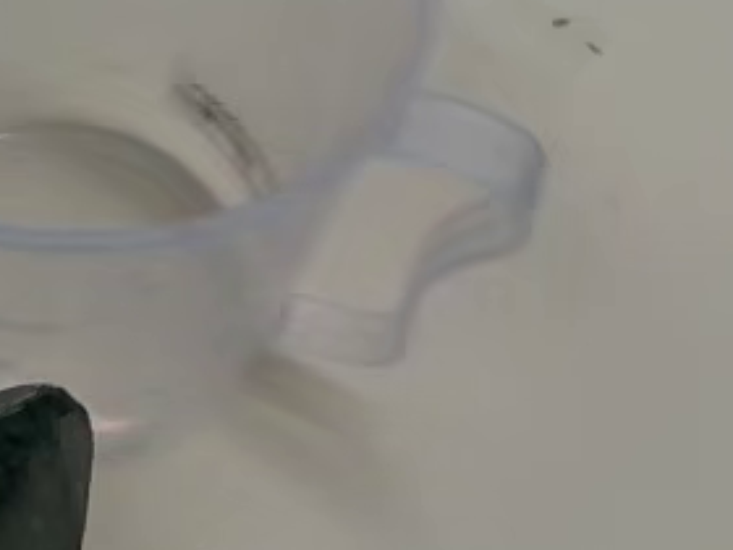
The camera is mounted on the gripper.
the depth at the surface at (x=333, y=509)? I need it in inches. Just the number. 6.9
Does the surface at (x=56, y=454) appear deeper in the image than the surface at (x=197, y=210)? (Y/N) N
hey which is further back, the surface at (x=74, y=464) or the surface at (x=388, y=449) surface at (x=388, y=449)
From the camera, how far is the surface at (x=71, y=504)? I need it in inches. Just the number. 3.6
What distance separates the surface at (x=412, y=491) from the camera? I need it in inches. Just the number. 7.1
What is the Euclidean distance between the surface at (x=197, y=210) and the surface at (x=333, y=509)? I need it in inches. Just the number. 2.5
